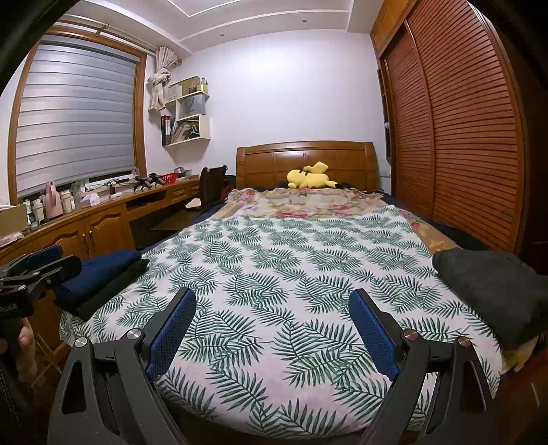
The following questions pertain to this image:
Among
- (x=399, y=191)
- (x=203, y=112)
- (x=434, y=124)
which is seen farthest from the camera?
(x=203, y=112)

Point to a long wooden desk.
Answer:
(85,226)

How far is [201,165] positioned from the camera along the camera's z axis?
7.332ft

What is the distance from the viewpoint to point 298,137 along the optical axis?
204.1 cm

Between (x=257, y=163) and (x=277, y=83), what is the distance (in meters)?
0.956

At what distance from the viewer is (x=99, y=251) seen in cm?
96.4

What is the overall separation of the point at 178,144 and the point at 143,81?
0.924 m

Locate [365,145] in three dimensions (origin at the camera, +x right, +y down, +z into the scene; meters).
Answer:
(0.970, -0.916, 1.946)

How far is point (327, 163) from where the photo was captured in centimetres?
201.3

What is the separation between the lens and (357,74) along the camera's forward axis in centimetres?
172.5

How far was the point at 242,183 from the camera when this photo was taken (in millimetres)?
2163

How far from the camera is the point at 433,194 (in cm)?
95.3

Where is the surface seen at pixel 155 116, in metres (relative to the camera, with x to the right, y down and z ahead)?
(-1.335, -1.315, 1.851)

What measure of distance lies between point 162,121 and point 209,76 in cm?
77.0

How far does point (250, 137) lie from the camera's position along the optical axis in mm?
2097

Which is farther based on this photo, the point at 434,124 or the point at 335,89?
the point at 335,89

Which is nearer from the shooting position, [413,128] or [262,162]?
[413,128]

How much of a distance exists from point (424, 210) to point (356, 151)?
114.8 cm
